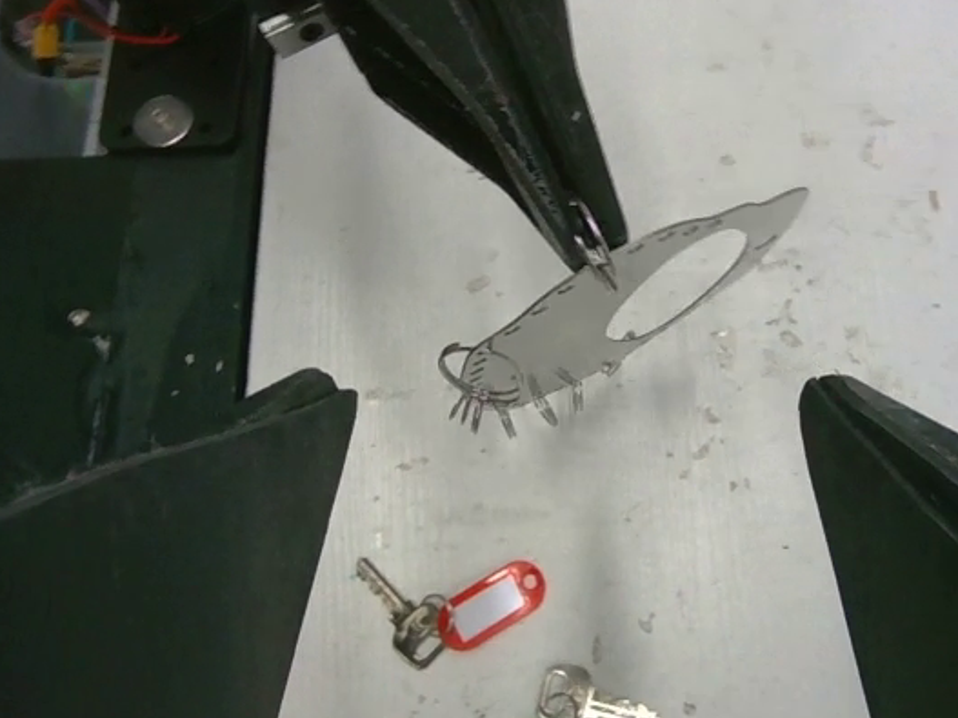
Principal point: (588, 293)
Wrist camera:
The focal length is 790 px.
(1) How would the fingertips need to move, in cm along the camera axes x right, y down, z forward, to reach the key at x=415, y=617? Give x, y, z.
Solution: [-7.1, 12.0, 18.6]
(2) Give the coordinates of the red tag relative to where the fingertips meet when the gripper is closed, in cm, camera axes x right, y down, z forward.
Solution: [-3.2, 11.2, 18.9]
